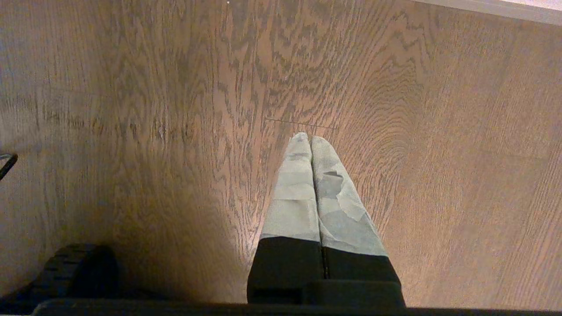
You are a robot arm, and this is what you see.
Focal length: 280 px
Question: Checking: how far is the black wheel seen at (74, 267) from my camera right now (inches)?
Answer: 17.8 in.

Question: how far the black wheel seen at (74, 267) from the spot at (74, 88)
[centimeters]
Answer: Around 29.9 cm.

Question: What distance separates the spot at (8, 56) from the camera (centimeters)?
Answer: 46.2 cm from the camera.

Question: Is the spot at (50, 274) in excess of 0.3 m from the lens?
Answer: yes

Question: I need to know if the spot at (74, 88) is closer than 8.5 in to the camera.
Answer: no

